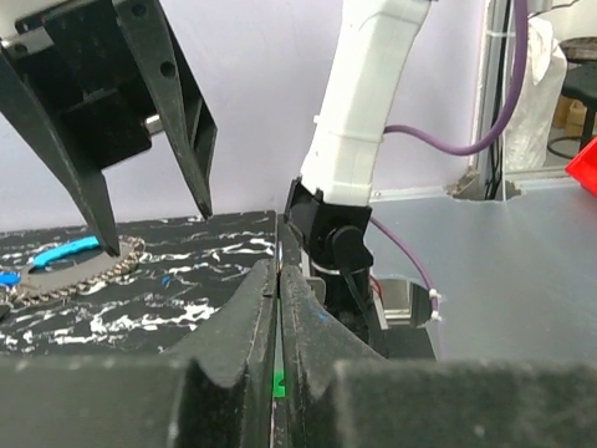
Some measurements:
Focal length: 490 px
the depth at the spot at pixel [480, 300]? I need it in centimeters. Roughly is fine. 56 cm.
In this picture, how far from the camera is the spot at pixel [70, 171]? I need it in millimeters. 260 mm.
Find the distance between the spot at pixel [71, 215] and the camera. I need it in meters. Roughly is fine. 0.81 m.
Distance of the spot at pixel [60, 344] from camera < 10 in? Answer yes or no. No.
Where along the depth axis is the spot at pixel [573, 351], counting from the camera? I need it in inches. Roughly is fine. 19 in.
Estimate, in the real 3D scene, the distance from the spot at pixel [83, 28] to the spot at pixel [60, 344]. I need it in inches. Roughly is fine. 16 in.
